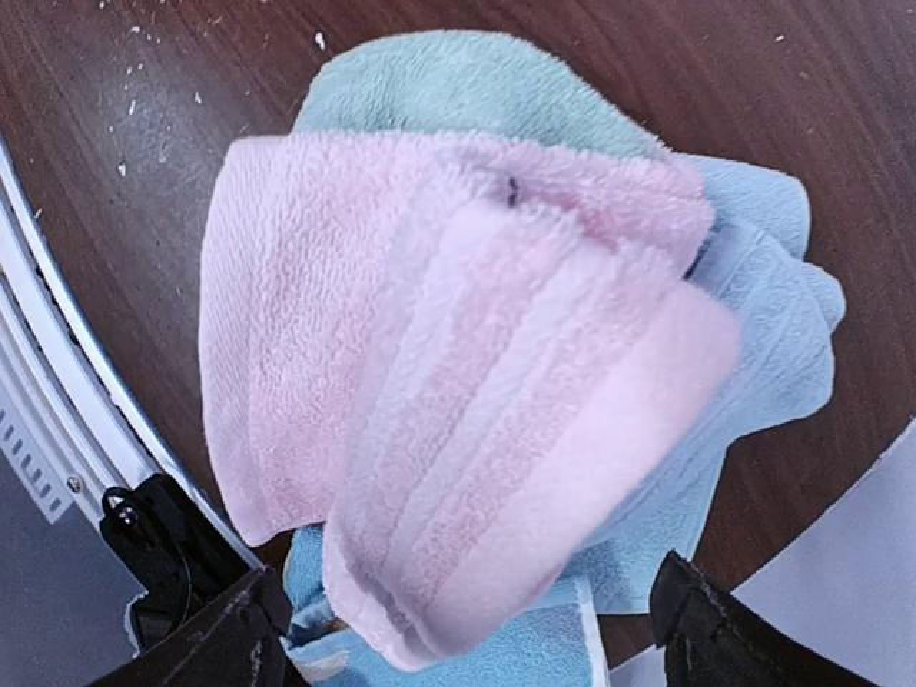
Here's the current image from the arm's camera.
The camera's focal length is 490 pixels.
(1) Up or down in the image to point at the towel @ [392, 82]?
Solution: up
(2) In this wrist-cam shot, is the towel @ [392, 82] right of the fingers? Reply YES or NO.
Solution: NO
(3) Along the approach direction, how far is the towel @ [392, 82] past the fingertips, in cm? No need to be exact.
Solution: about 9 cm
